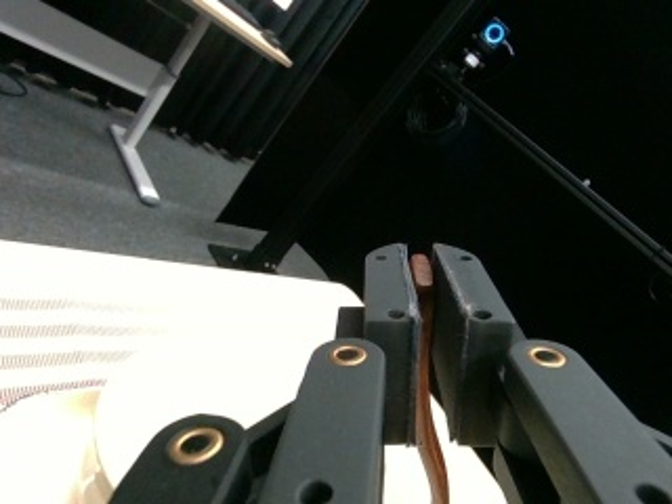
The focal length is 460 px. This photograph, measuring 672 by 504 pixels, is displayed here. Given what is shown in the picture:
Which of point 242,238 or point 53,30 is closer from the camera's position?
point 53,30

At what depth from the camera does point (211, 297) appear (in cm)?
44.3

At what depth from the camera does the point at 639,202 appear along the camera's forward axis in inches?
44.10

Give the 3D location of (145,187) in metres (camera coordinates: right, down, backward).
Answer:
(-0.730, -0.248, -1.837)

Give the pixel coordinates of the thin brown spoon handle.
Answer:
(423, 316)

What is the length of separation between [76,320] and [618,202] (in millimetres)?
1257

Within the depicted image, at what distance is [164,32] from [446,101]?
1.248 metres

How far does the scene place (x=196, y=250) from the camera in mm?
1769

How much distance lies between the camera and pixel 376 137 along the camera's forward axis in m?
1.604

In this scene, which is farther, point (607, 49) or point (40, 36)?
point (40, 36)

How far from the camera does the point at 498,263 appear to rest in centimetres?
136.7

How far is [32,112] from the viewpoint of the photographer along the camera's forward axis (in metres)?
1.815

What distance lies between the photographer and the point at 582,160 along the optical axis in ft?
4.017

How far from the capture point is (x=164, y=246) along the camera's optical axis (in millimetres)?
1670

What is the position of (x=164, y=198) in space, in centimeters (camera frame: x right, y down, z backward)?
(-69.2, -21.8, -192.8)

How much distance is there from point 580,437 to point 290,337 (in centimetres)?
43.9

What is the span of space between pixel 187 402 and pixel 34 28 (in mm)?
1859

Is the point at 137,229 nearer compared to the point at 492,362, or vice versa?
the point at 492,362
